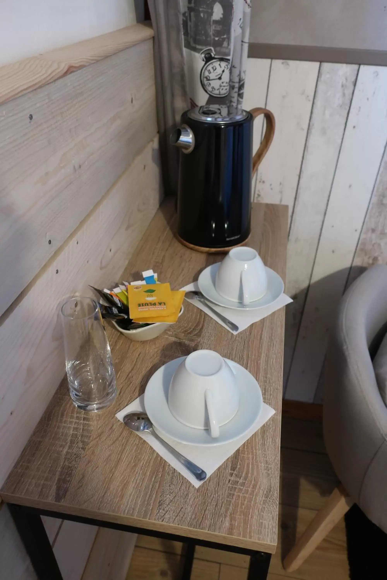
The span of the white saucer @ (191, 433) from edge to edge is 14.1 centimeters.
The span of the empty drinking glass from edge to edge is 5.8 centimeters.
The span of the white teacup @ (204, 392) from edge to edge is 10.2 centimeters.
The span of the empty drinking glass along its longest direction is 14.7 centimeters.
